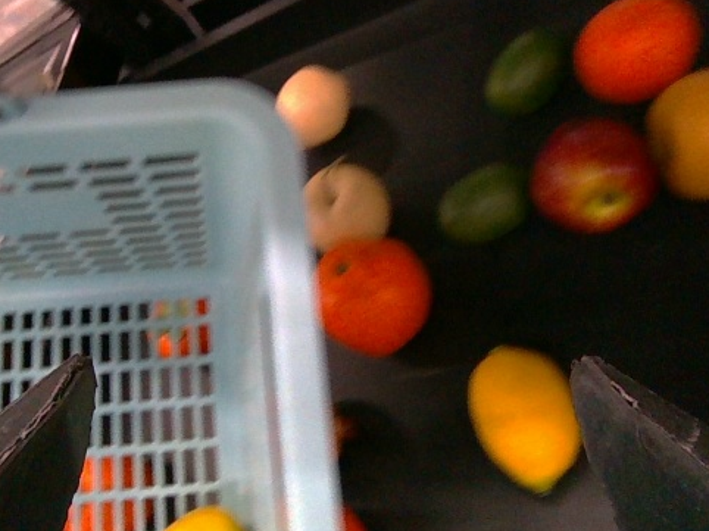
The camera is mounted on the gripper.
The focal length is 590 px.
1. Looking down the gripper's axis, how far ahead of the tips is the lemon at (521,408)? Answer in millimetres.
around 193 mm
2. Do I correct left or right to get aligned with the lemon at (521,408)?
right
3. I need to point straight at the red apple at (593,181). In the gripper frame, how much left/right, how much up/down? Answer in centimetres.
20.3 cm right; 9.0 cm down
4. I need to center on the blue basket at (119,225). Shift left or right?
left
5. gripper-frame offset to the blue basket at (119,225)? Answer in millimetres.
101 mm left; 88 mm down; 220 mm forward
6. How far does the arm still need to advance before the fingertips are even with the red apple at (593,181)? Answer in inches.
around 11.4 in
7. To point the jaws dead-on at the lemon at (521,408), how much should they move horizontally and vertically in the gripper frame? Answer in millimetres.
143 mm right; 203 mm down
